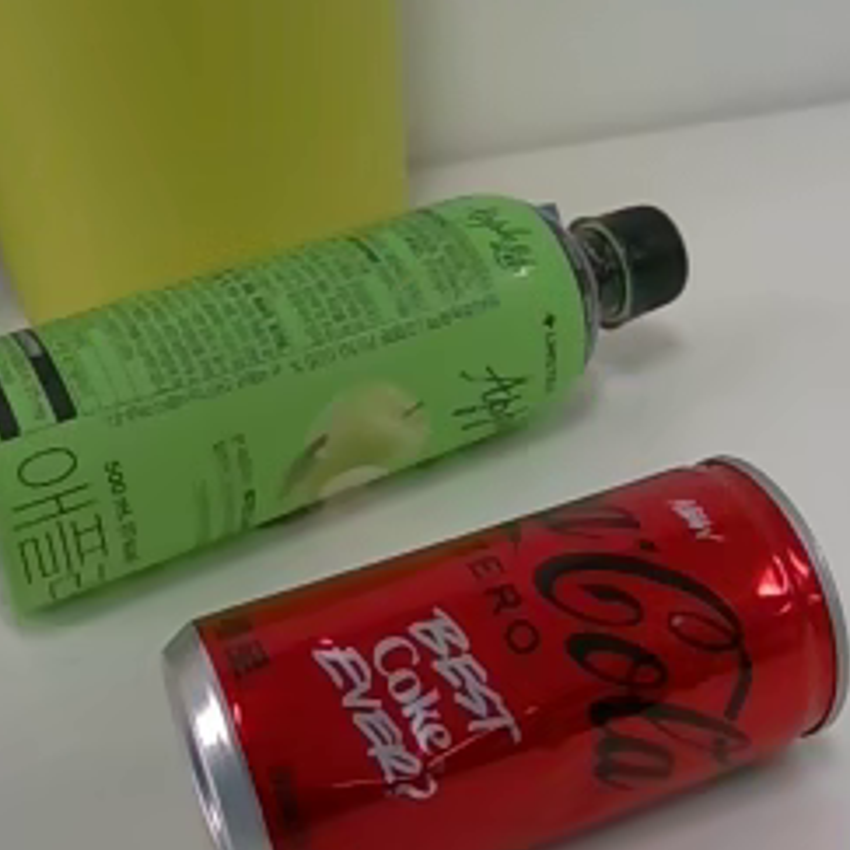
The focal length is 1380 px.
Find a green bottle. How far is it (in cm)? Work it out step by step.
Pixel: (278, 393)
Edges: (281, 256), (358, 489)
Apparent size = √((358 − 281)² + (489 − 256)²) = 245 px
True size ≈ 6.1 cm
Depth = focal length × true size ÷ apparent size = 1380 × 6.1 ÷ 245 = 34.4 cm
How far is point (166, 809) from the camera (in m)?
0.262
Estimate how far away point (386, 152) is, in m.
0.510
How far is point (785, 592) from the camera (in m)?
0.221
